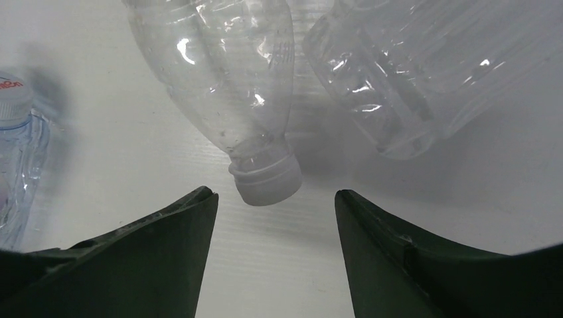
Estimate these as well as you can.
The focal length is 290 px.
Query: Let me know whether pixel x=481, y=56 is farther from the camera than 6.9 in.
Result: No
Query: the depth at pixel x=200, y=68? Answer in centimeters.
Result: Roughly 12.7 cm
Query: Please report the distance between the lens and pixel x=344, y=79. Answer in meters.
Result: Roughly 0.142 m
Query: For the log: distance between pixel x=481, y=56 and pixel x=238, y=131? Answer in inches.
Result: Roughly 4.5 in
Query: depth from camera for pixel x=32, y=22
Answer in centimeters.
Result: Roughly 16.7 cm
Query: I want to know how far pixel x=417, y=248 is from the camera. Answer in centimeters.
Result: Roughly 7.1 cm
